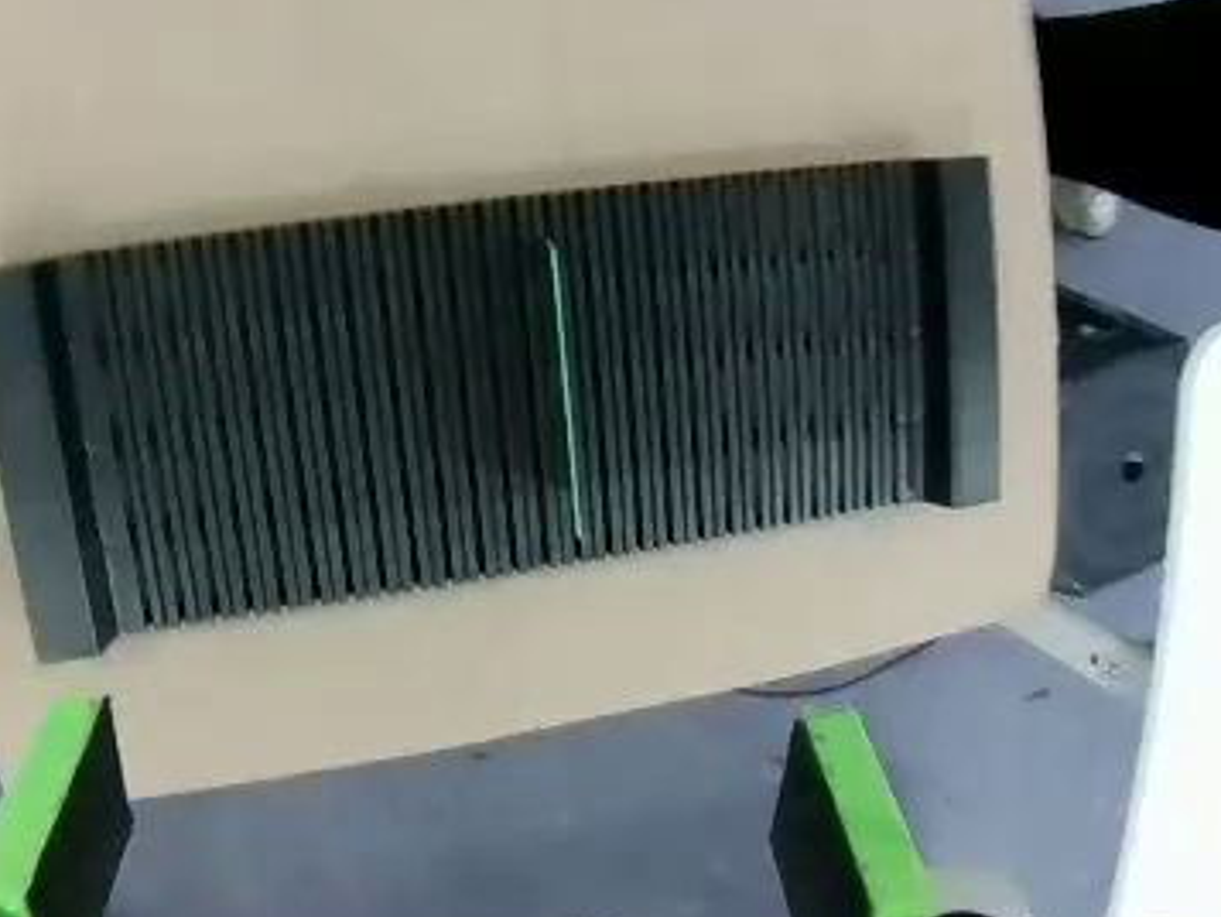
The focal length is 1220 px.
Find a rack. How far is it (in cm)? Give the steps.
Position in the image: (483, 408)
Endpoints: (472, 202), (536, 570)
Size in the image = √((536 − 472)² + (570 − 202)²) = 374 px
Real size ≈ 17.6 cm
Distance from the camera = focal length × real size ÷ size in the image = 1220 × 17.6 ÷ 374 = 57.4 cm
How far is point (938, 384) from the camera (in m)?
0.585
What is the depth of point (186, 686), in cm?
58.0
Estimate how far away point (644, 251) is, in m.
0.563
